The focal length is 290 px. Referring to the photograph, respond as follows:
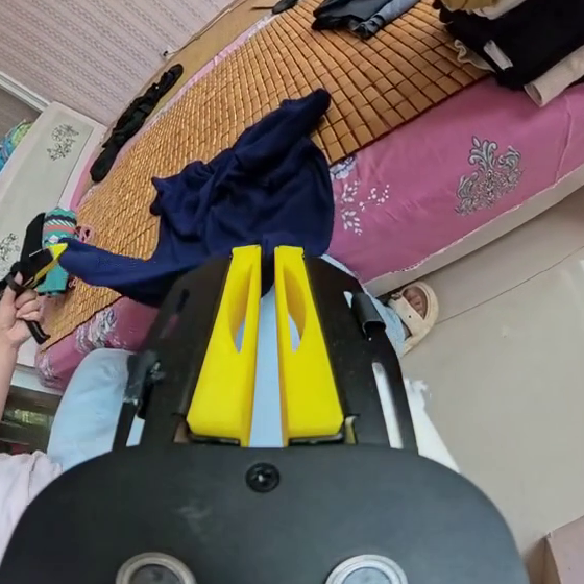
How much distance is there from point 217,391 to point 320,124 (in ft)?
1.528

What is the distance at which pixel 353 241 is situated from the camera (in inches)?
15.50

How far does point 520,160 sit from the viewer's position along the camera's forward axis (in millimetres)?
288

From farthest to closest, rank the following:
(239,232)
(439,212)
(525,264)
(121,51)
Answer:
(121,51) > (525,264) > (239,232) > (439,212)

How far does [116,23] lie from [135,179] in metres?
1.449

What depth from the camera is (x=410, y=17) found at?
370 mm

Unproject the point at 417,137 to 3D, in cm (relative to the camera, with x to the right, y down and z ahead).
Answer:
(16.5, -19.0, 32.0)

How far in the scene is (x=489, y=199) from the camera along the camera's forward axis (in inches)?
13.65

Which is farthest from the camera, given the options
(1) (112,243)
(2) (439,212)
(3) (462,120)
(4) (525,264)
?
(1) (112,243)

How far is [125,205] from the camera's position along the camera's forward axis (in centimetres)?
82.4

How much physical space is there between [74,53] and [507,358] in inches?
106.52

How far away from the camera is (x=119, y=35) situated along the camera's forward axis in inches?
47.29

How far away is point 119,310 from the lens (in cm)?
62.6

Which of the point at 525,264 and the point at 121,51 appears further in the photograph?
the point at 121,51

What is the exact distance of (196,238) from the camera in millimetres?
497

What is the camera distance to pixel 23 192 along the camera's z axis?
1.156 meters

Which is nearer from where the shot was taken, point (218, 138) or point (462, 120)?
point (462, 120)

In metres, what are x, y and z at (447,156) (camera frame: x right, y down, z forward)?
(0.198, -0.159, 0.310)

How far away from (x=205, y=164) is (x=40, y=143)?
175.7 centimetres

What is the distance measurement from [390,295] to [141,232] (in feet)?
2.160

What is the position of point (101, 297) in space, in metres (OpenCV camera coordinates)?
(-0.518, 0.030, 0.696)
